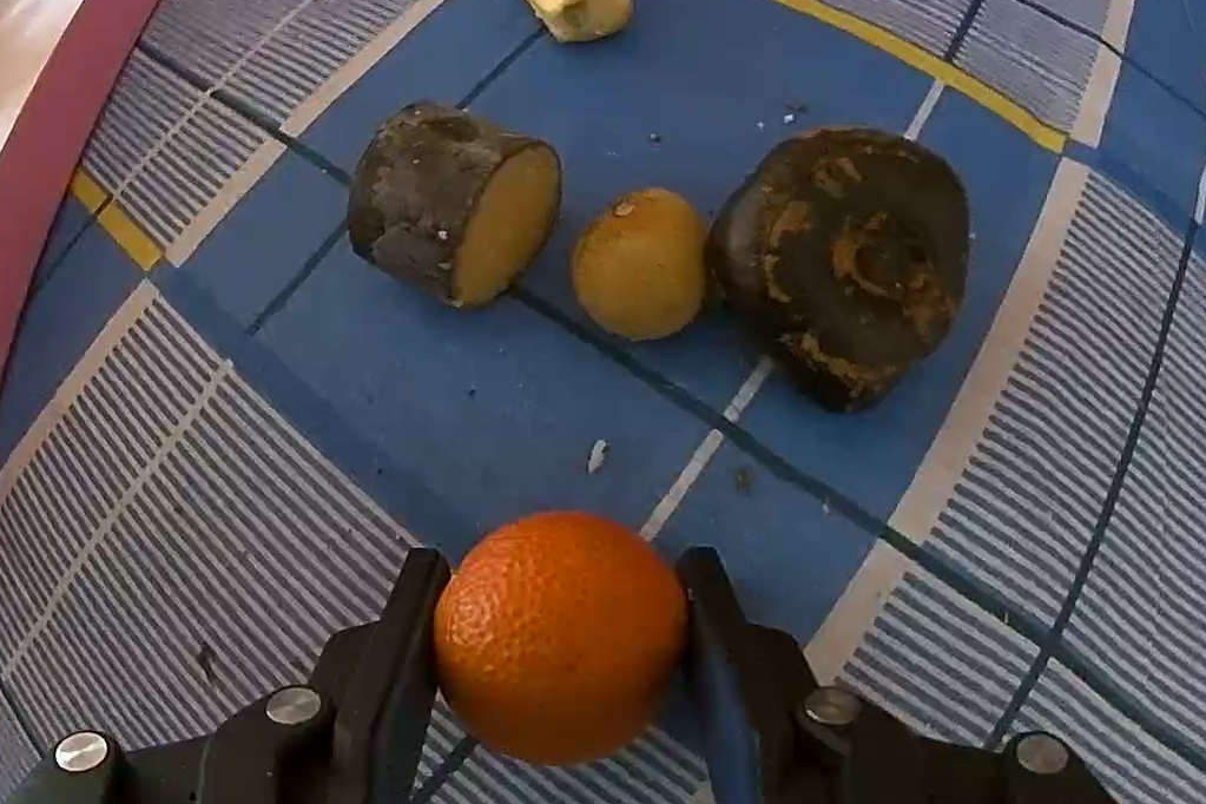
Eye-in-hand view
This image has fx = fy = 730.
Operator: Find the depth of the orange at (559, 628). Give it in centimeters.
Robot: 9.1 cm
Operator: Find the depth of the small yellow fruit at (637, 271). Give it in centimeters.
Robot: 12.5 cm
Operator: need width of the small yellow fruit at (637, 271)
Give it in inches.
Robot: 0.9 in
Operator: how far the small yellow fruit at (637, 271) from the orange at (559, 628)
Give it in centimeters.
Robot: 6.3 cm
